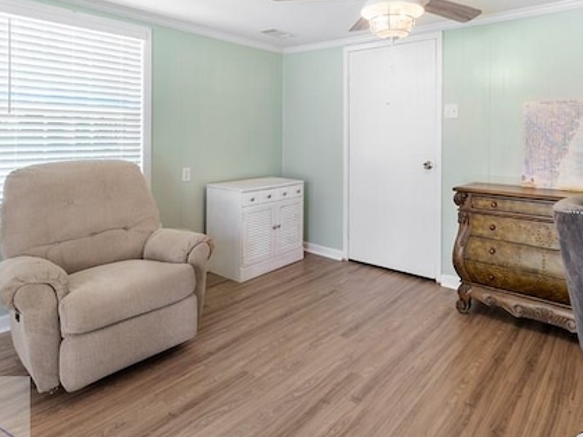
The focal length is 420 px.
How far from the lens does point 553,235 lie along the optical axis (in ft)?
7.98

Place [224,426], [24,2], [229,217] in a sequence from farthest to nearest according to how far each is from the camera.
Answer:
[229,217], [24,2], [224,426]

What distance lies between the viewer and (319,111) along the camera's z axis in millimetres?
4410

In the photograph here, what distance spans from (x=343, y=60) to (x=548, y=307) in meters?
2.91

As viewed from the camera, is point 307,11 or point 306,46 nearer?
point 307,11

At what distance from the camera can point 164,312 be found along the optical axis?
8.17ft

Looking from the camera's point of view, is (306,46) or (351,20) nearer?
(351,20)

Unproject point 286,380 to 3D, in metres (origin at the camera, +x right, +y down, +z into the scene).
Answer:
(-0.01, 0.85, 2.27)

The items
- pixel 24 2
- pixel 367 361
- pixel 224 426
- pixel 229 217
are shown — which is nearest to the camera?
pixel 224 426

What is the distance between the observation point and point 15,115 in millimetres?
2961

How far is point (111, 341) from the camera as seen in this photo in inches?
89.9

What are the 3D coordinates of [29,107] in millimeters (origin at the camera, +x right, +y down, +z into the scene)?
(-1694, -738, 3011)

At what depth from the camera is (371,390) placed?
2.14 meters

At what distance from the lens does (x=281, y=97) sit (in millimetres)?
4713

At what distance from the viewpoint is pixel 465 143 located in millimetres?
3293

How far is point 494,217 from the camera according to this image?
272 centimetres

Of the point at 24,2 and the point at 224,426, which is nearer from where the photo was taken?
the point at 224,426

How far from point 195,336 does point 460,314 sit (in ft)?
6.03

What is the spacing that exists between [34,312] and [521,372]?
2.47 m

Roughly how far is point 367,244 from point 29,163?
280cm

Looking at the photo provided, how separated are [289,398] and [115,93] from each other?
2625 millimetres

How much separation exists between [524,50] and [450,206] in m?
1.33

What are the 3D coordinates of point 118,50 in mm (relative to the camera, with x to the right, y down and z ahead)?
(-1304, -1298, 3409)
